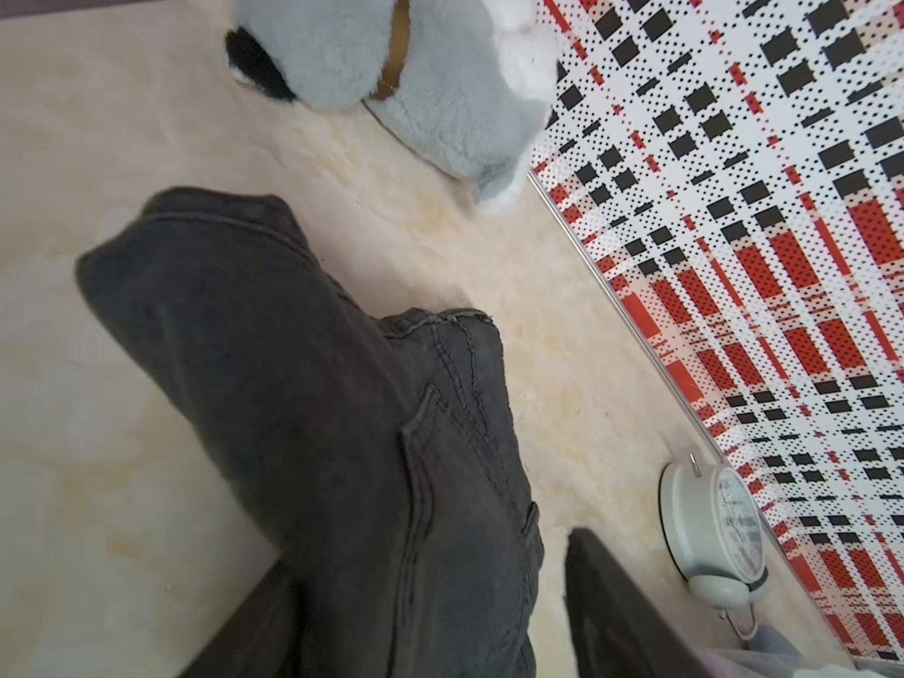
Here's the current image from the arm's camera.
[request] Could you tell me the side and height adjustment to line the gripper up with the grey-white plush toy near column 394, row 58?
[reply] 0.033 m left, then 0.096 m up
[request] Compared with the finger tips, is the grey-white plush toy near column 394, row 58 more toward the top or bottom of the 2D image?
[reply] top
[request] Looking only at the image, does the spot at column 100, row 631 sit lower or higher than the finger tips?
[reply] lower
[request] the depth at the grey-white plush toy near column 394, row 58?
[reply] 0.301 m
